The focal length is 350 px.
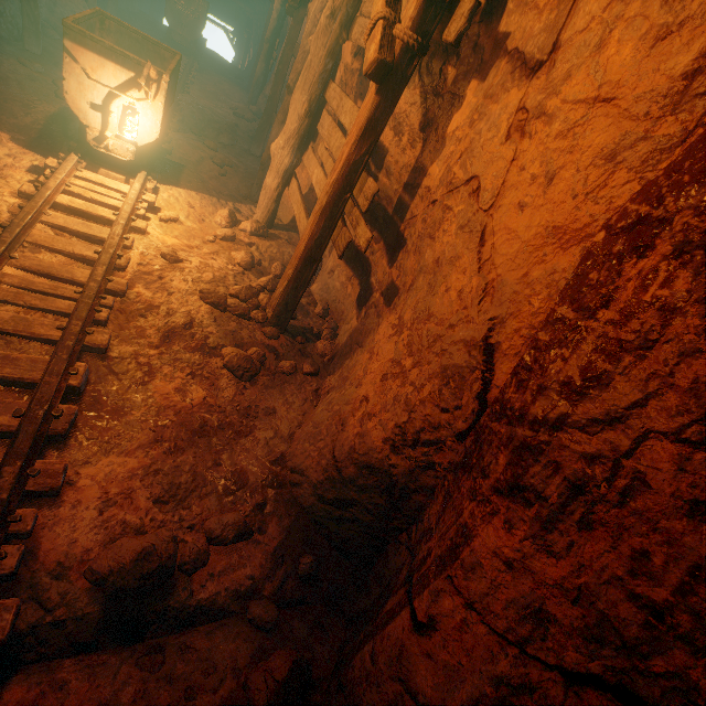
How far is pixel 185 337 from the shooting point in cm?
351

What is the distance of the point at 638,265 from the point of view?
1.36 metres

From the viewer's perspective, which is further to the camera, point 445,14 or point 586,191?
point 445,14

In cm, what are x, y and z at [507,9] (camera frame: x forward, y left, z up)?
(252, -111, 245)

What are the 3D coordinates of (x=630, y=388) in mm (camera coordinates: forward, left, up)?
(1288, -1012, -131)

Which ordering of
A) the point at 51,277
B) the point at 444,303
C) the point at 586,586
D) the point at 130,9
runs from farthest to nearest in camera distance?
the point at 130,9 → the point at 51,277 → the point at 444,303 → the point at 586,586

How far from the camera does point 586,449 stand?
1.36 meters

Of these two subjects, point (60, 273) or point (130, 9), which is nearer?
point (60, 273)

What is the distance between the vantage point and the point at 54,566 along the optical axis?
1.98 meters

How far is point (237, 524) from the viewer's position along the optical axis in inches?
94.3

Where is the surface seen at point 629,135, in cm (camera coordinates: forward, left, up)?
(155, -121, 96)

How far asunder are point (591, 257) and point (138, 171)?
19.3 ft

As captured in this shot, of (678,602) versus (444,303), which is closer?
(678,602)

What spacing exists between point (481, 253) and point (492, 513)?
157cm

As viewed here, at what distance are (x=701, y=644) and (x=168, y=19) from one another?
15.1 metres

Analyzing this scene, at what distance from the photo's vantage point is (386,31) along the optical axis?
2533 millimetres

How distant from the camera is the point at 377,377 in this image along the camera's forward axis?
2.82 meters

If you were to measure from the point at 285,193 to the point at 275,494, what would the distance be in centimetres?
565

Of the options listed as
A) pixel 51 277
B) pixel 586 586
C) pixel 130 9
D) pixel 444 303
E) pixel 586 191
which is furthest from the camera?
pixel 130 9

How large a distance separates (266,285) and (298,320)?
2.12 ft

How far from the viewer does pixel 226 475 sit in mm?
2732

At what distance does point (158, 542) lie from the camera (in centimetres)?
216

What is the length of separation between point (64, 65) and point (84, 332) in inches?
130
